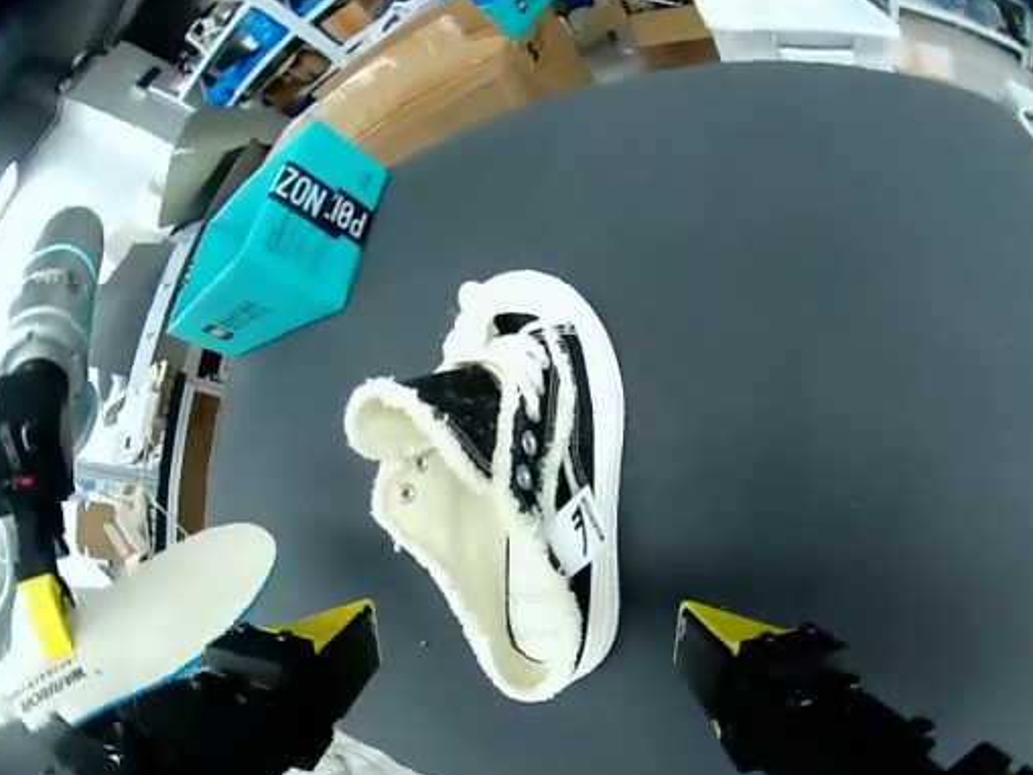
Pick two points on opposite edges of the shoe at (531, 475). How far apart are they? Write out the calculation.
Actual size: about 14.5 cm
Endpoints: (414, 559), (624, 410)
Size in pixels = sqrt((624 - 414)^2 + (559 - 410)^2) = 257 px
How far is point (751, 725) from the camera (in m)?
0.057
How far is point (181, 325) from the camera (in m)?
0.464
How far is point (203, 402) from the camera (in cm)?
107.3
